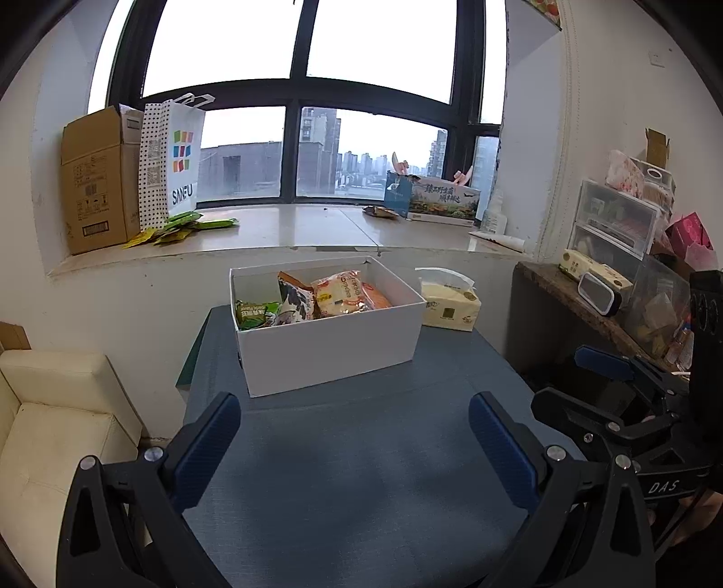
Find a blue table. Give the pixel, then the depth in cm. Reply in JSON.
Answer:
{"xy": [362, 475], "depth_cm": 29.4}

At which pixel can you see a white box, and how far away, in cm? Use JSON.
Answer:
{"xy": [330, 351], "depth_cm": 39.2}

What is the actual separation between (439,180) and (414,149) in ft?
0.994

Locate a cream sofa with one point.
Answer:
(50, 407)

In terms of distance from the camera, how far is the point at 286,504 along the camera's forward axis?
24.9 centimetres

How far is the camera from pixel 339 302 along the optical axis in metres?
0.430

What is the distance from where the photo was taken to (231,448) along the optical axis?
0.298 meters

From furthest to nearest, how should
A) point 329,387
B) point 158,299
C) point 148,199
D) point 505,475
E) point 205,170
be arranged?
point 205,170
point 148,199
point 158,299
point 329,387
point 505,475

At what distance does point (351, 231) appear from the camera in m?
0.703

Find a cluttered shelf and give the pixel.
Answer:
[624, 281]

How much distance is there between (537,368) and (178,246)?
150.9 centimetres

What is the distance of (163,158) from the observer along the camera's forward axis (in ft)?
1.799

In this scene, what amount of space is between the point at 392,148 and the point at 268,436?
1.138 m

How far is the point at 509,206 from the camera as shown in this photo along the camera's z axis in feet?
2.725

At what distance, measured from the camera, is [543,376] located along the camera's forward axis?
113.5 cm

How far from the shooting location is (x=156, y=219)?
0.626 metres

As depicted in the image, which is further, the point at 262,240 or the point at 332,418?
the point at 262,240

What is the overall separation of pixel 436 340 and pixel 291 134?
903 mm

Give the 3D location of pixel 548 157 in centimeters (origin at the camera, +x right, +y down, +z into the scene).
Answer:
(60.6, -49.1, 61.8)

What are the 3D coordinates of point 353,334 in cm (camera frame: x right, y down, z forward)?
(-0.4, 2.9, 39.4)

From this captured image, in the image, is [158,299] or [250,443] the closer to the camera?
[250,443]
